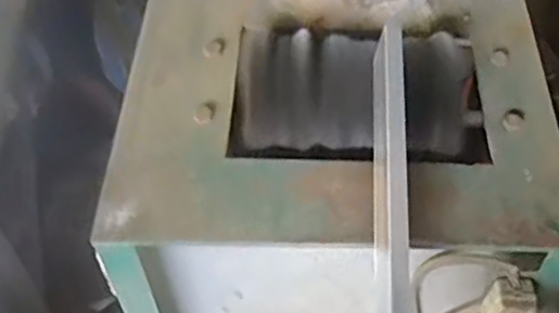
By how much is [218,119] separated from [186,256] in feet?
0.59

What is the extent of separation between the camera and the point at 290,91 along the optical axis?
92.4 cm

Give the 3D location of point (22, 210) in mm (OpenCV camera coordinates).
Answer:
(-412, 91, 1184)

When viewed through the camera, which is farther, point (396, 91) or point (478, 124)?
point (478, 124)

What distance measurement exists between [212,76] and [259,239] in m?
0.27

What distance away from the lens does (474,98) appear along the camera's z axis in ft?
3.14

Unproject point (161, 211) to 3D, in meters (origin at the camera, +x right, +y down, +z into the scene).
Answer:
(-0.137, 0.066, 0.842)

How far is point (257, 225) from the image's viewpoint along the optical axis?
2.708ft

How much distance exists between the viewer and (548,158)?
0.87 metres

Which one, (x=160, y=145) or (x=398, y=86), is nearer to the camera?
(x=398, y=86)

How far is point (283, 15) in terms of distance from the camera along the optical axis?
3.473 ft

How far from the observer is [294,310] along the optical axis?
3.343ft

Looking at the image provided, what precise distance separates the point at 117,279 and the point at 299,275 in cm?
23.8

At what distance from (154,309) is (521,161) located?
0.52 m

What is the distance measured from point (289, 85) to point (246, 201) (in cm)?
17.5

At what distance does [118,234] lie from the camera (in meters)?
0.82

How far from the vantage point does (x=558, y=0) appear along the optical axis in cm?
173.3

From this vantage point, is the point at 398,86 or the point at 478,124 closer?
the point at 398,86

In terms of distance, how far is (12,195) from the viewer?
45.42 inches

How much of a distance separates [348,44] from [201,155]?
0.26m

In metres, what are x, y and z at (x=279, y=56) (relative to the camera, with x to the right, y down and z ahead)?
(0.002, -0.130, 0.939)
